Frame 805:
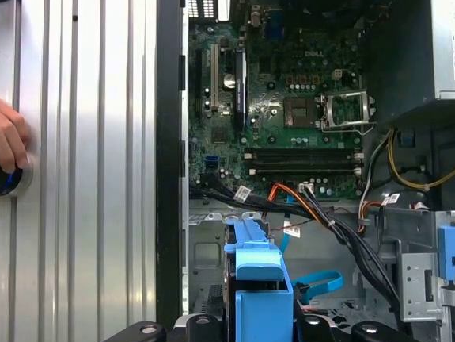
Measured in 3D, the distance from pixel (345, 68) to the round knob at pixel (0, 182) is 0.482 m.
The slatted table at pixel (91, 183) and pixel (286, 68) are 0.316 m apart.
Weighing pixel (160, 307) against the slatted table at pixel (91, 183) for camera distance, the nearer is pixel (160, 307).
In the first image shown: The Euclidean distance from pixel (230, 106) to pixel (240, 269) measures 0.339 m.
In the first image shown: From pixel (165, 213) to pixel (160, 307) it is 0.077 m.
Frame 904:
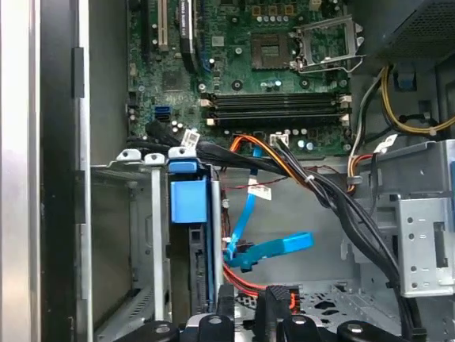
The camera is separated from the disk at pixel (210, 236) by 0.208 m.
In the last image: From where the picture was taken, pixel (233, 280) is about 0.253 m away.
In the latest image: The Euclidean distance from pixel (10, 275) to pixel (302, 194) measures 0.341 m.
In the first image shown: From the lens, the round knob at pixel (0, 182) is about 0.398 m away.
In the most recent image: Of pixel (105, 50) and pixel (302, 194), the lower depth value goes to pixel (105, 50).
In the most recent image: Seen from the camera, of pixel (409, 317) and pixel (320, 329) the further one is pixel (409, 317).
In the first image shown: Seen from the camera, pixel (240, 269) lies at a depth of 0.115 m.
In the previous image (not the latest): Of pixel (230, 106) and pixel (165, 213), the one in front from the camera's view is pixel (165, 213).
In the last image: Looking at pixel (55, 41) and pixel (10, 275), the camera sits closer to pixel (55, 41).
